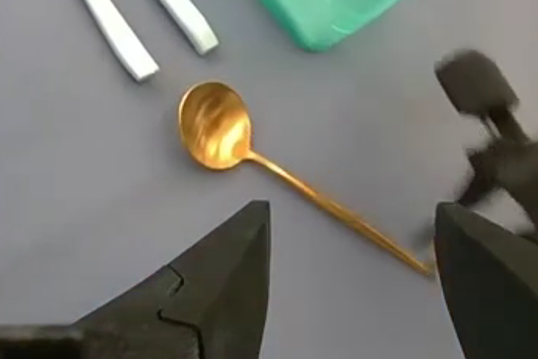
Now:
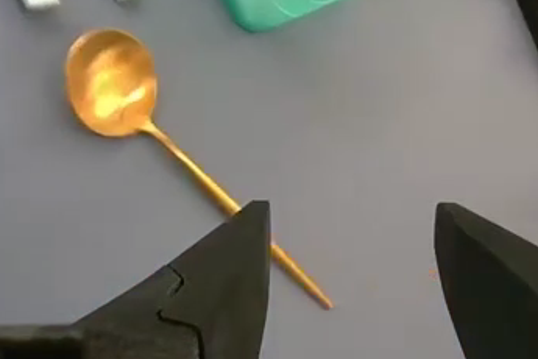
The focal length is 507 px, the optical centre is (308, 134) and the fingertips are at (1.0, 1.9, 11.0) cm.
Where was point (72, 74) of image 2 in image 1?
[184, 126]
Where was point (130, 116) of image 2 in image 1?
[234, 149]
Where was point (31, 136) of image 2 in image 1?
[160, 181]
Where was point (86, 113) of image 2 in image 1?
[202, 155]
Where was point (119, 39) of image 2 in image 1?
[214, 88]
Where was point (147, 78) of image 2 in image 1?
[241, 115]
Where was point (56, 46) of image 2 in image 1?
[164, 104]
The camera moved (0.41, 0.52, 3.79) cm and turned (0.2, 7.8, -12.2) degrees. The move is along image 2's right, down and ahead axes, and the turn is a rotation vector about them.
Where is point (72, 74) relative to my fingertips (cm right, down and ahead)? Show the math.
In image 1: (184, 126)
Lens distortion: small
Without the rotation = (184, 126) rotated by (-0.2, -7.8, 12.2) degrees = (113, 93)
Disparity in x = 113 - 72 = 41 px
Pixels from centre = 113 - 308 = -195 px
Depth = (focal length * move right - pixels from centre * move ahead) / disparity = (507 * 0.41 - (-195) * 3.79) / 41 = (207.87 - (-739.05)) / 41 = 946.92 / 41 = 23.1 cm
Right of the camera = (x - centre x) * depth / focal length = (72 - 308) * 23.1 / 507 = -10.8 cm
Down from the camera = (y - centre y) * depth / focal length = (74 - 134) * 23.1 / 507 = -2.7 cm
Offset = (right, down, depth) - fingertips = (-10.8, -2.7, 23.1) - (1.0, 1.9, 11.0) = (-11.8, -4.6, 12.1) cm
If I closed now, would that point be between the fingertips? no
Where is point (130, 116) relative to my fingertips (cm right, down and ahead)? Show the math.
In image 1: (234, 149)
Lens distortion: small
Without the rotation = (234, 149) rotated by (-0.2, -7.8, 12.2) degrees = (160, 127)
Disparity in x = 160 - 130 = 30 px
Pixels from centre = 160 - 308 = -148 px
Depth = (focal length * move right - pixels from centre * move ahead) / disparity = (507 * 0.41 - (-148) * 3.79) / 30 = (207.87 - (-560.92)) / 30 = 768.79 / 30 = 25.6 cm
Right of the camera = (x - centre x) * depth / focal length = (130 - 308) * 25.6 / 507 = -9.0 cm
Down from the camera = (y - centre y) * depth / focal length = (116 - 134) * 25.6 / 507 = -0.9 cm
Offset = (right, down, depth) - fingertips = (-9.0, -0.9, 25.6) - (1.0, 1.9, 11.0) = (-10.0, -2.8, 14.6) cm
If I closed now, would that point be between the fingertips? no
